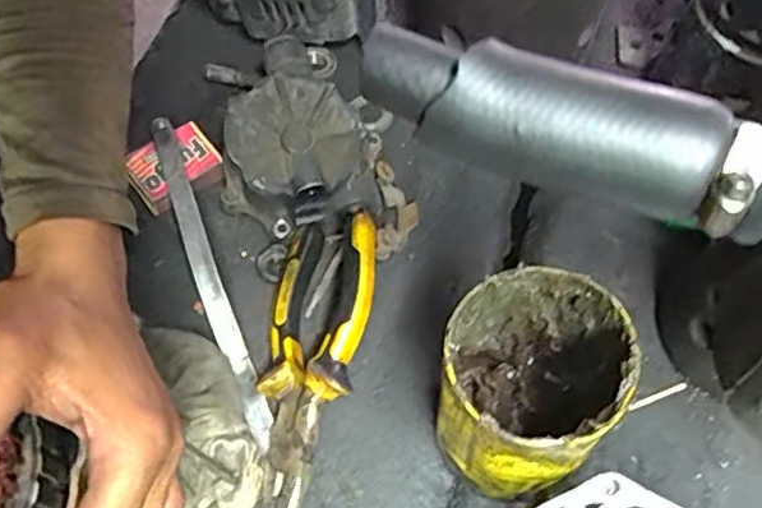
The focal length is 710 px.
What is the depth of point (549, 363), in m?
0.29
